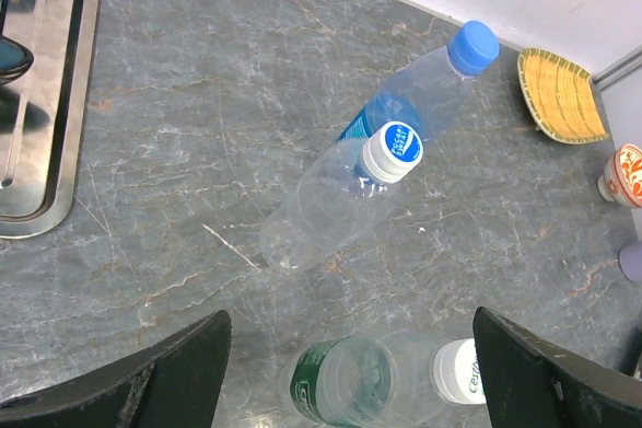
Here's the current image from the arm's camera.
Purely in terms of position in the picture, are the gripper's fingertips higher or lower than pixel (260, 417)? In the picture, the gripper's fingertips appear higher than pixel (260, 417).
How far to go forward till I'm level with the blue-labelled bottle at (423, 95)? Around 23.0 centimetres to go.
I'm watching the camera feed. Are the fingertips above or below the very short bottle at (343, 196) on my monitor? The fingertips appear below the very short bottle at (343, 196) in the frame.
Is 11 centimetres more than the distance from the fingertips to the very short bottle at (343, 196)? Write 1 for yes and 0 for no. 0
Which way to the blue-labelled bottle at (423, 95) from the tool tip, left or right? For the blue-labelled bottle at (423, 95), it's right.
